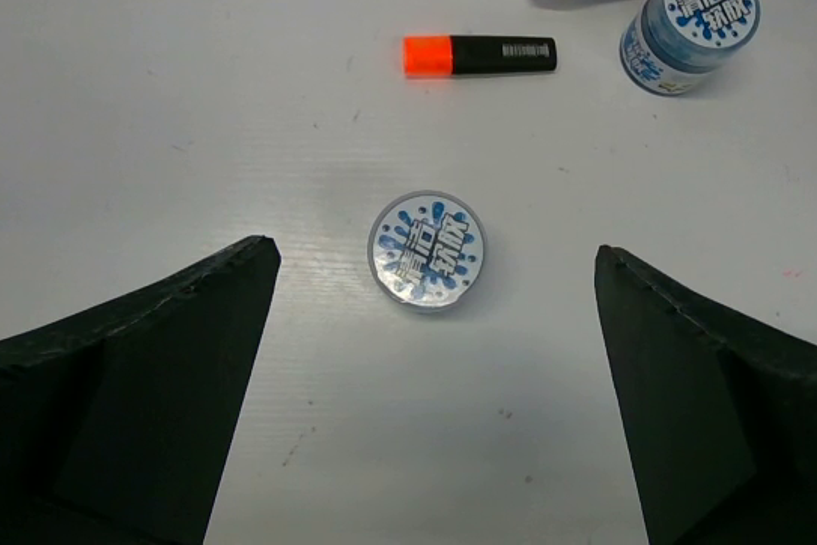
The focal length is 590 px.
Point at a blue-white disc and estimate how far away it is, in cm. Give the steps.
Pixel: (428, 240)
Edge pixels: (385, 290), (468, 207)
Span in pixels = sqrt((468 - 385)^2 + (290 - 207)^2) = 117 px
Real span ≈ 6.1 cm
Depth = focal length * real span / span in pixels = 590 * 6.1 / 117 = 30.8 cm
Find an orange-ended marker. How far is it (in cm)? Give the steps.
Pixel: (437, 54)
Edge pixels: (403, 56), (555, 56)
Span in pixels = 555 - 403 = 152 px
Real span ≈ 10.3 cm
Depth = focal length * real span / span in pixels = 590 * 10.3 / 152 = 40.0 cm
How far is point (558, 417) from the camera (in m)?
0.362
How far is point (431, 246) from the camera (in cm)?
31.0
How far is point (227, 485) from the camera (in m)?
0.339
